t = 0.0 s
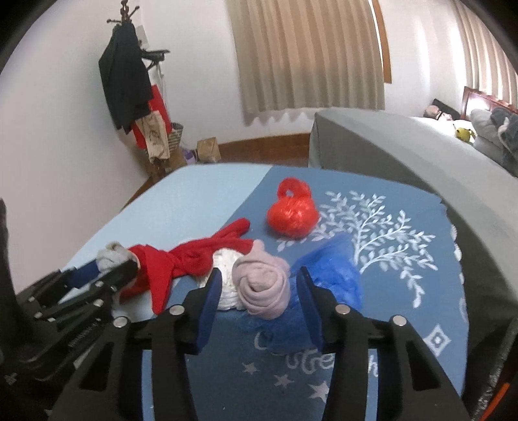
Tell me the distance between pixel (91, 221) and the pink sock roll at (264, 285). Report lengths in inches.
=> 51.6 inches
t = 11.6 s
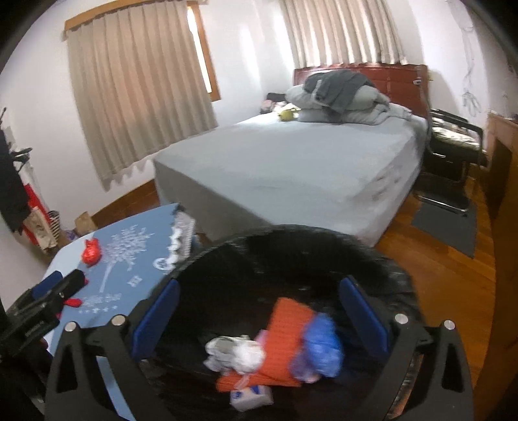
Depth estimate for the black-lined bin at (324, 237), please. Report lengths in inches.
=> 10.8 inches
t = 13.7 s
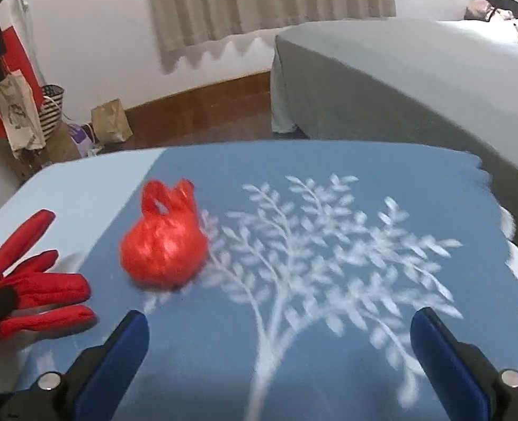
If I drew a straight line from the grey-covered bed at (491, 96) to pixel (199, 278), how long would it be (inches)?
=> 24.4 inches
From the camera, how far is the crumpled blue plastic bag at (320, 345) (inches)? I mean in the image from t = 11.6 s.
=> 8.7 inches
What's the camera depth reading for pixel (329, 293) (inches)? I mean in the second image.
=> 11.2 inches
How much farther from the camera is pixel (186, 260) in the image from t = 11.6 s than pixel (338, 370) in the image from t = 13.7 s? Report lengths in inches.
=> 5.9 inches
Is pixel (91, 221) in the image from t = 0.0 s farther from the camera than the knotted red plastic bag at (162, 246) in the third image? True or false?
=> true
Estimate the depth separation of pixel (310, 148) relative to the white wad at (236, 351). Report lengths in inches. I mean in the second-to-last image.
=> 21.8 inches
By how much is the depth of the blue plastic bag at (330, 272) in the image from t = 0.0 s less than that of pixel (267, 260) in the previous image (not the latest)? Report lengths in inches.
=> 7.3 inches
